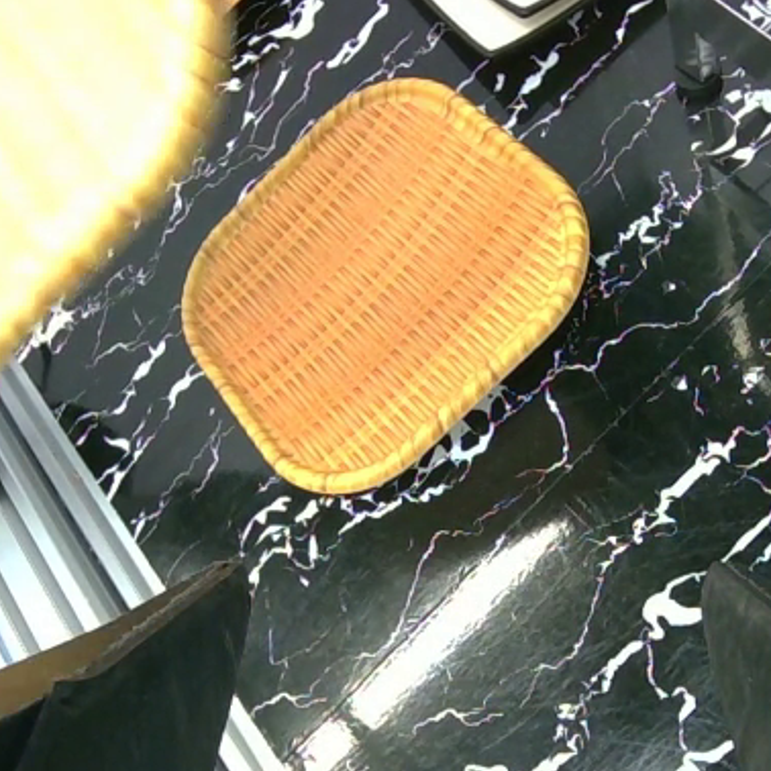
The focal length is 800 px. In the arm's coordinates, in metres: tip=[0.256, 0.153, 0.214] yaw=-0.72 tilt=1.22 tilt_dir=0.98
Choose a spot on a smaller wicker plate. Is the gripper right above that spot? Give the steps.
Smaller wicker plate: at (384, 286)
Spot straight below the gripper: (646, 673)
Error right in the picture ≈ -0.119 m
Error up in the picture ≈ 0.201 m
Picture right, in the arm's axes = (cos(yaw), sin(yaw)) = (cos(-0.72), sin(-0.72)) = (0.752, -0.659)
Picture up, in the arm's axes = (-sin(yaw), cos(yaw)) = (0.659, 0.752)
Move = error right × picture right + error up × picture up = -0.119 × (0.752, -0.659) + 0.201 × (0.659, 0.752) = (0.043, 0.230) m
New position = tip + move = (0.256, 0.153) + (0.043, 0.230) = (0.299, 0.383) m
Length of the move = √(0.043² + 0.230²) = 0.234 m
Lined up (within 0.02 m)? 0.234 ≥ 0.02, so no
